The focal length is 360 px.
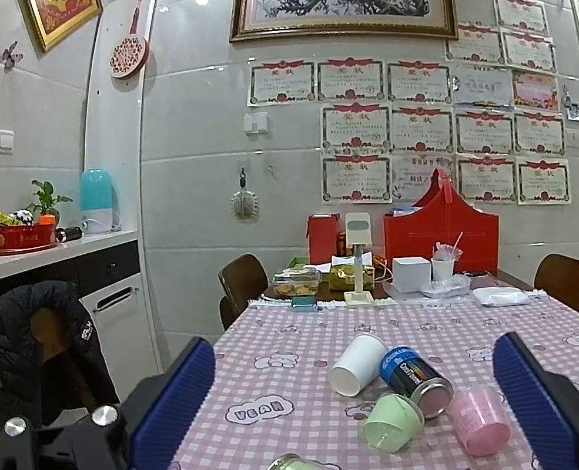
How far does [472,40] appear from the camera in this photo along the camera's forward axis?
1.237 meters

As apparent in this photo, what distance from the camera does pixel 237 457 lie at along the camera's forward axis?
1.189ft

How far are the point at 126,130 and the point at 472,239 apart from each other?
5.024 feet

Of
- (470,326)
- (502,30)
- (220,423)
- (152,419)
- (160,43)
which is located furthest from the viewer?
(160,43)

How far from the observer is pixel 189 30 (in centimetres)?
144.1

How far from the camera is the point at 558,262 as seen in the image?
95.1cm

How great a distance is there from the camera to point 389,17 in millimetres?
1277

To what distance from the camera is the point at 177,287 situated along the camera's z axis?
1581 mm

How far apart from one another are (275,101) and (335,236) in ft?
2.006

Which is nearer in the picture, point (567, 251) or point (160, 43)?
point (567, 251)

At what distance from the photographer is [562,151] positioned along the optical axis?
1220 mm

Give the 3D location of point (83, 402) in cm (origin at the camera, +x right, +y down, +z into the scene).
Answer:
(-67.7, 51.1, 92.5)

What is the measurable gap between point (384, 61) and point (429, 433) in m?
1.362

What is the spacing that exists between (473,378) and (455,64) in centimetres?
128.3

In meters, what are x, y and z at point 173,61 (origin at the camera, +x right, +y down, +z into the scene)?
(-0.557, -0.781, 1.469)

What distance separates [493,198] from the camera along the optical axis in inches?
51.35

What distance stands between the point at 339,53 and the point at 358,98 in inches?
8.39

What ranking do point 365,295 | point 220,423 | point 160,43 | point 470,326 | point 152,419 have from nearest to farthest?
1. point 152,419
2. point 220,423
3. point 470,326
4. point 365,295
5. point 160,43

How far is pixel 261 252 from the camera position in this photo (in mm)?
1494

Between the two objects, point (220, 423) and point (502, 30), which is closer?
point (220, 423)

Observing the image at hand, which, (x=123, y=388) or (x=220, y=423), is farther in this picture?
(x=123, y=388)

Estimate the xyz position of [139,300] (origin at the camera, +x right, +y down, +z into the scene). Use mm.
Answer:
(-691, 290, 1537)

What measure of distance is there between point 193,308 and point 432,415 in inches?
52.78
